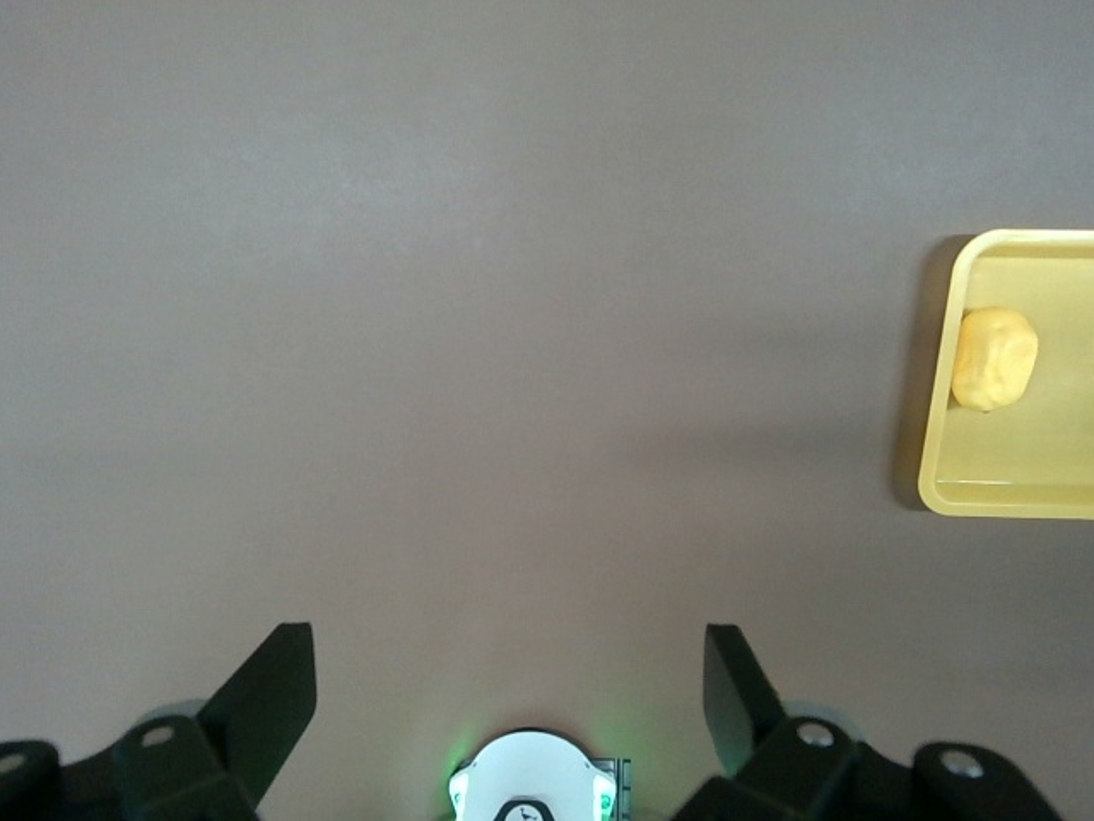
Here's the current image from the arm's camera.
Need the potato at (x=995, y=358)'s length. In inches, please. I'd put the potato at (x=995, y=358) at 3.6 inches.
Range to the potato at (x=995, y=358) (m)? It's 0.575 metres away.
